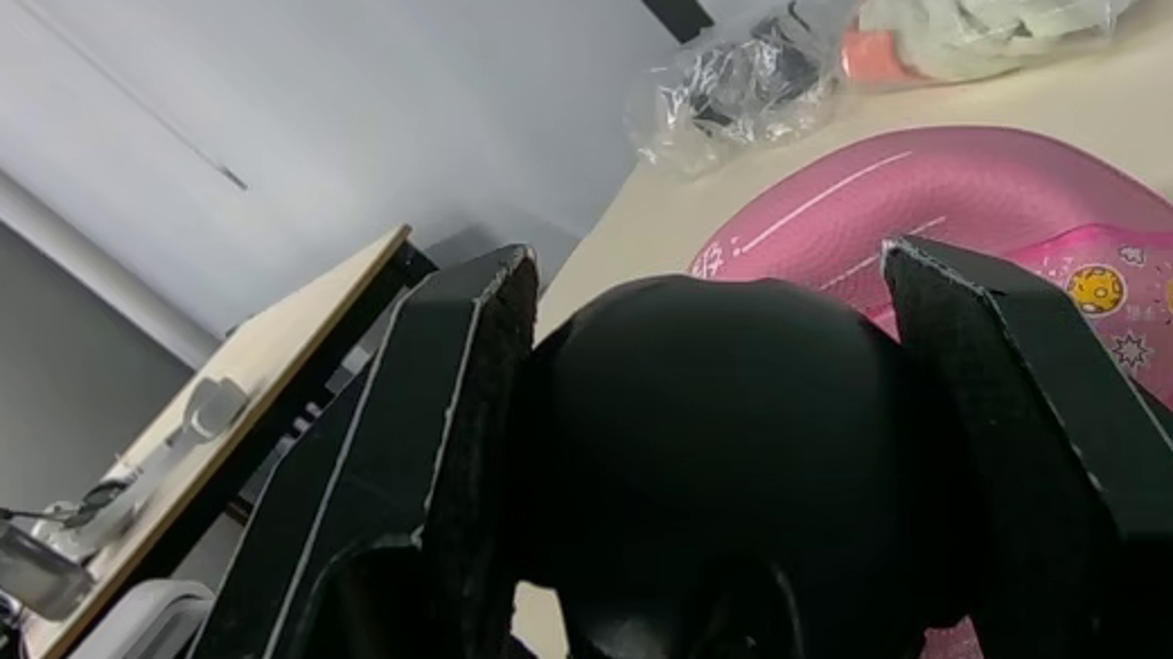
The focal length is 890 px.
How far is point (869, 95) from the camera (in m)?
0.62
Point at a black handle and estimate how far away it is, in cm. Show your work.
Position in the image: (718, 470)
Edge pixels: (519, 519), (971, 519)
Size in the image = 971 − 519 = 452 px
Physical size ≈ 3.7 cm
Distance from the camera = focal length × physical size / size in the image = 890 × 3.7 / 452 = 7.3 cm
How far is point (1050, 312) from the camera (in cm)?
7.2
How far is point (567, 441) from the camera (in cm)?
7.3
